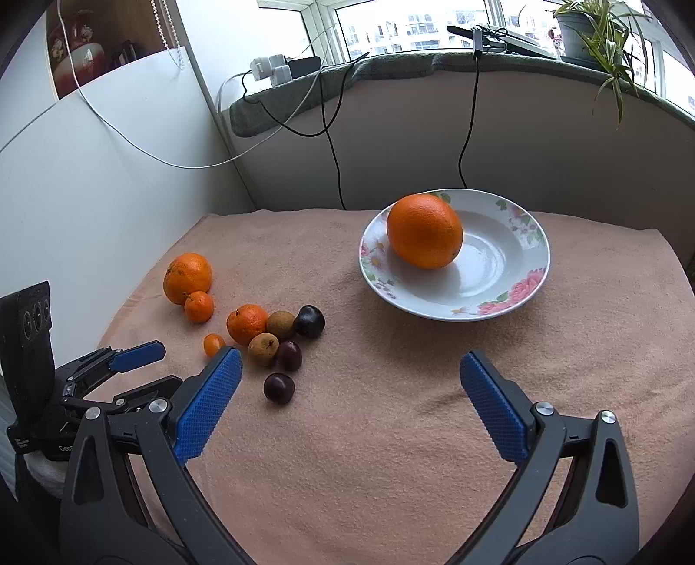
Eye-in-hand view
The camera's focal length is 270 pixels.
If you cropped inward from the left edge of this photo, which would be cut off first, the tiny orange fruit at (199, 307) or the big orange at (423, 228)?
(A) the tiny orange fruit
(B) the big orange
A
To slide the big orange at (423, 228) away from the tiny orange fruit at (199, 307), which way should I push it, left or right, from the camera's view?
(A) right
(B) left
A
